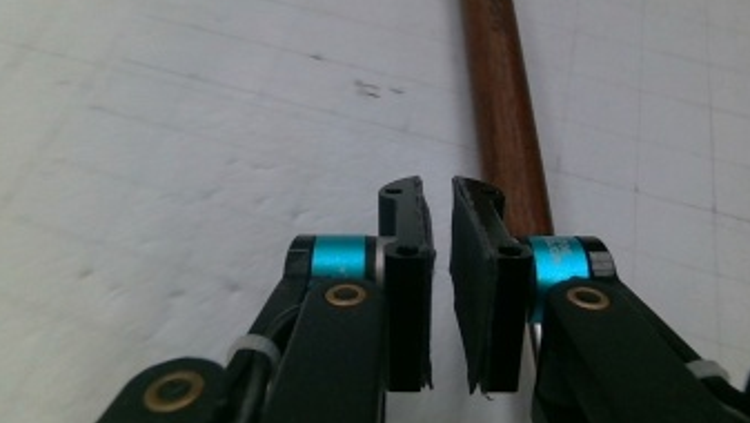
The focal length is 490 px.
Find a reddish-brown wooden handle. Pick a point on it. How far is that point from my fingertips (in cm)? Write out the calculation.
Where the fingertips would meet: pixel (430, 228), depth ≈ 11.4 cm
Reddish-brown wooden handle: pixel (512, 168), depth ≈ 12.6 cm
Forward = object depth − fingertip depth = 12.6 − 11.4 = 1.2 cm
Right of the fingertips ≈ 2.3 cm
Down from the fingertips ≈ -1.5 cm
Straight-line distance = √(forward² + right² + down²) = √(1.2² + 2.3² + (-1.5)²) = 3.0 cm
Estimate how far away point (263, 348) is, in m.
0.066
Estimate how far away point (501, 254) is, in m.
0.079
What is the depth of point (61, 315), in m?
0.123
